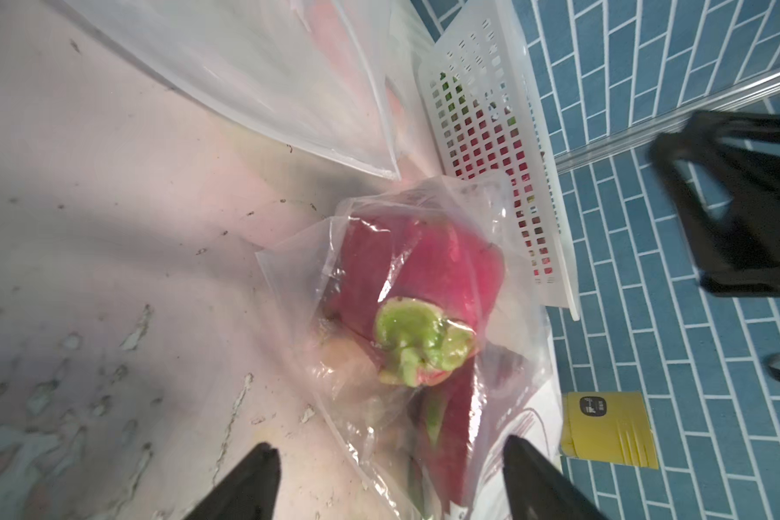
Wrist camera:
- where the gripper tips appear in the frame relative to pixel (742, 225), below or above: Below
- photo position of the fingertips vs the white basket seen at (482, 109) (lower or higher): Lower
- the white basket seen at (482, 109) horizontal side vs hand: Right
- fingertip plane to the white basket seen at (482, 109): 27.9 centimetres
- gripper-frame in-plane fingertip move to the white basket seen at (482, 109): Right by 9.5 centimetres; up by 9.8 centimetres
